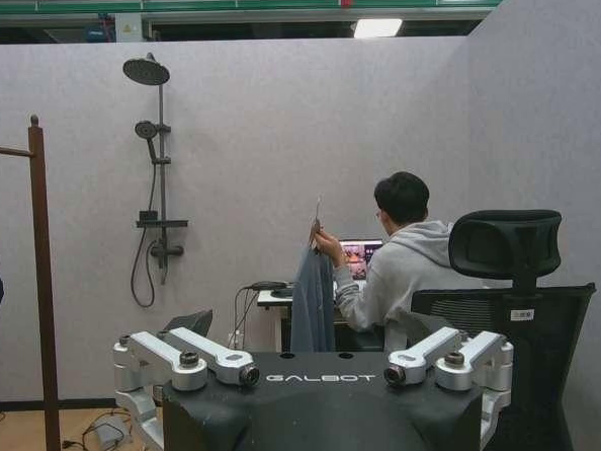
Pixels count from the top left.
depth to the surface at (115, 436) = 196.7 cm
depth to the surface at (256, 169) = 234.6 cm
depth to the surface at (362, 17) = 400.0 cm
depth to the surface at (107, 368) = 226.2 cm
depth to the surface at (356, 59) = 235.5 cm
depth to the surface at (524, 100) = 183.3 cm
